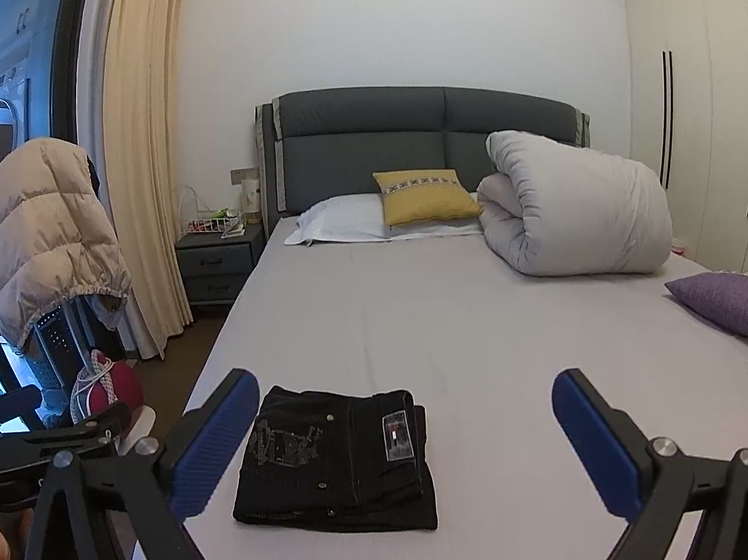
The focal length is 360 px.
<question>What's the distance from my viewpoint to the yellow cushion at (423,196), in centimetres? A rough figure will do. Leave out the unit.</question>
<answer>142</answer>
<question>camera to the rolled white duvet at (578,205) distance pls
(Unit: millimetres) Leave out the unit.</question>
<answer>919</answer>
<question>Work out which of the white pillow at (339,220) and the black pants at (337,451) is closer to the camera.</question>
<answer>black pants</answer>
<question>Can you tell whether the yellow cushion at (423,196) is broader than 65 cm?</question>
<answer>no</answer>
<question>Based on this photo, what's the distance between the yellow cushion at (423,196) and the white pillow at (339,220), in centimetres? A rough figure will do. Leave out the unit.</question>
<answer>35</answer>
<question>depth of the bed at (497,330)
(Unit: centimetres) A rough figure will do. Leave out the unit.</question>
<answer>76</answer>
